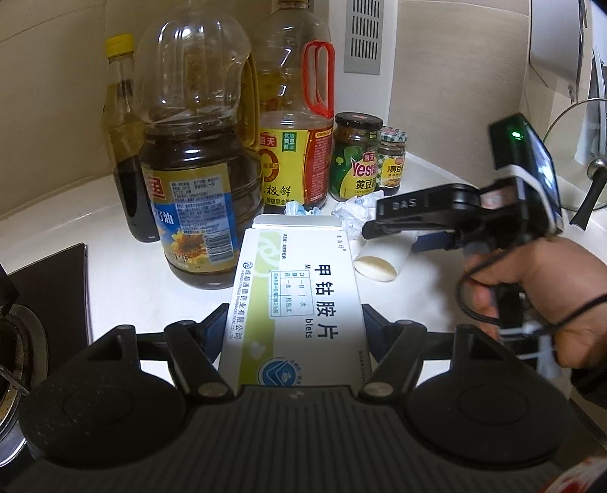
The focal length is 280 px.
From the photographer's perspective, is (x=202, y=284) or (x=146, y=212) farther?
(x=146, y=212)

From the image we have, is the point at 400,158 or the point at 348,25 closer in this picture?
the point at 348,25

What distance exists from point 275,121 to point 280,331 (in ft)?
0.781

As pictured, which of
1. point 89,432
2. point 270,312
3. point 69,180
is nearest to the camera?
point 89,432

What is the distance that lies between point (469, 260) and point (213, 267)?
210 mm

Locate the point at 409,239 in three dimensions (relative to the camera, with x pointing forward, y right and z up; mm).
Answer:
(278, 116, 1)

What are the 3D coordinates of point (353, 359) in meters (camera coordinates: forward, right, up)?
(0.115, 0.025, -0.052)

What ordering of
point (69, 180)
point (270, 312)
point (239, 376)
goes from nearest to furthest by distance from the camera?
point (239, 376) < point (270, 312) < point (69, 180)

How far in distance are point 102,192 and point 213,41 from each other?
0.322 metres

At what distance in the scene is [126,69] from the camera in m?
0.208

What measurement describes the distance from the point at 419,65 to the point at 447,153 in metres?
0.146

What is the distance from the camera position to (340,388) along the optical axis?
0.061 meters

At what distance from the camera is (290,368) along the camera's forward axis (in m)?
0.111

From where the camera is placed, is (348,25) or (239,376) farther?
(348,25)

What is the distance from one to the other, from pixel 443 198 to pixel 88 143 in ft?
1.450

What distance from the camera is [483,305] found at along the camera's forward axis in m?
0.163

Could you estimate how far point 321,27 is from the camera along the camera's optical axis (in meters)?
0.254

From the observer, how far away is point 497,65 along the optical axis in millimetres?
247

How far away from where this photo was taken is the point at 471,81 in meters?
0.291

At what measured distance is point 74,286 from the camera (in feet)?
0.801

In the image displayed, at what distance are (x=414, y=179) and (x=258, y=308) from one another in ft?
1.259

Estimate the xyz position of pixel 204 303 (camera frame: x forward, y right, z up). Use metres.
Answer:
(0.250, -0.086, -0.059)

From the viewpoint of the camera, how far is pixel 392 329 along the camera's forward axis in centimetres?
10.6
